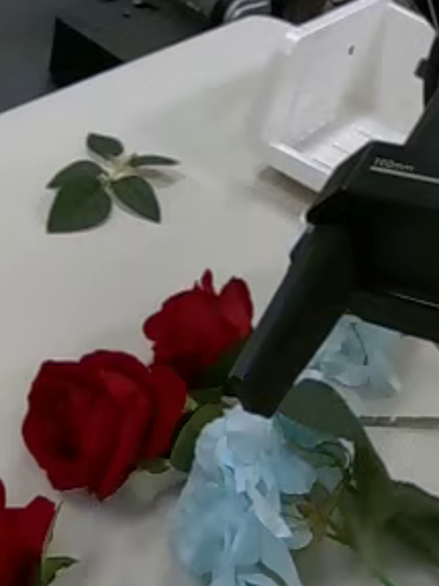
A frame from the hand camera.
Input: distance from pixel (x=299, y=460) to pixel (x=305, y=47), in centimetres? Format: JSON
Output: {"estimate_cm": 46.6}
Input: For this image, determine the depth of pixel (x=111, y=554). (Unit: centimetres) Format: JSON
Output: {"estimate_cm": 42.0}
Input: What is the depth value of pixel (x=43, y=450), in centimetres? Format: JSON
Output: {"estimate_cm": 43.0}
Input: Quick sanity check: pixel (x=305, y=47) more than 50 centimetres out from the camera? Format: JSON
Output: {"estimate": true}
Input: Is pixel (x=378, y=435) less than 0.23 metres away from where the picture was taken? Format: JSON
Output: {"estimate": false}
